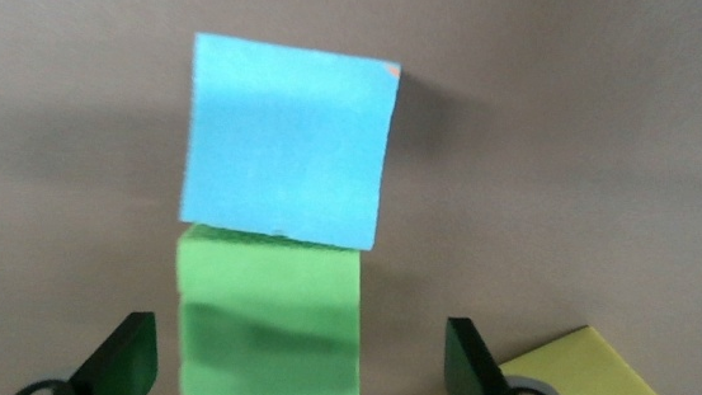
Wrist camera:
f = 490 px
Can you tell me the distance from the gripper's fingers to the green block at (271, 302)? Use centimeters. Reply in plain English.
From the fingertips, the distance to the green block at (271, 302) comes to 2.1 cm.
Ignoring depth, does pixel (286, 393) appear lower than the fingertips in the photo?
Yes.
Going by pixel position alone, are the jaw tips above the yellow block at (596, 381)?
Yes.
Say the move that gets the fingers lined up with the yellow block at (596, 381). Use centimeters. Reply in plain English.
To aim the arm at the yellow block at (596, 381), jog it 11.0 cm right and 2.5 cm down.
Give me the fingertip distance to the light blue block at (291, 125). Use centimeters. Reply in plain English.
From the end effector fingertips to the light blue block at (291, 125) it is 7.4 cm.
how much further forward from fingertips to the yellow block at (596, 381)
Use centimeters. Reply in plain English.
Ignoring sideways offset, the yellow block at (596, 381) is ahead of the fingertips along the gripper's axis by 1.9 cm.
